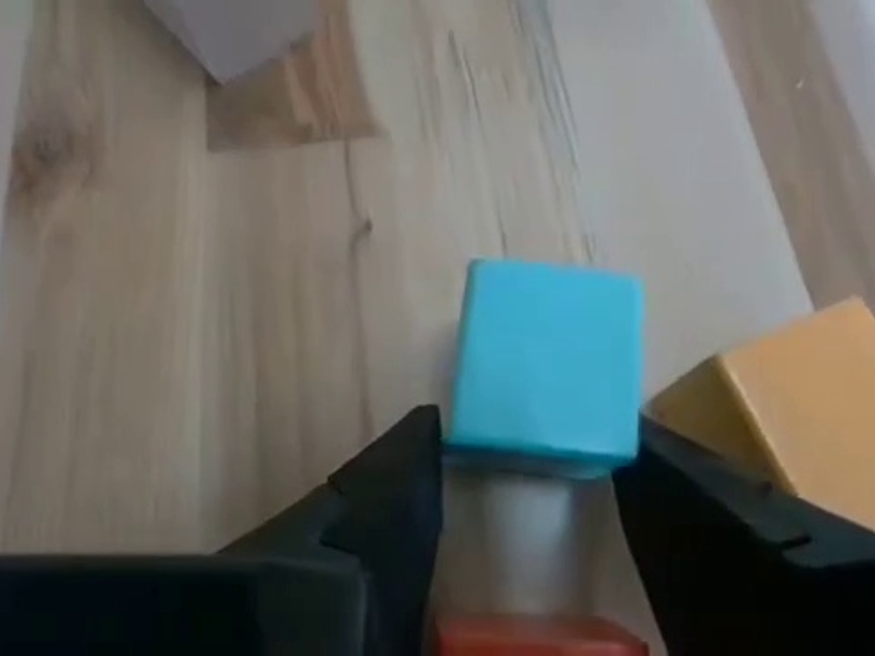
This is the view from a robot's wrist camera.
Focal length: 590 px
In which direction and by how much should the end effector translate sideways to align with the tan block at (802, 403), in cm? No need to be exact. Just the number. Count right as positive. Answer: +4
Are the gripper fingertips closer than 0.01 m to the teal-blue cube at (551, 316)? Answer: Nope.
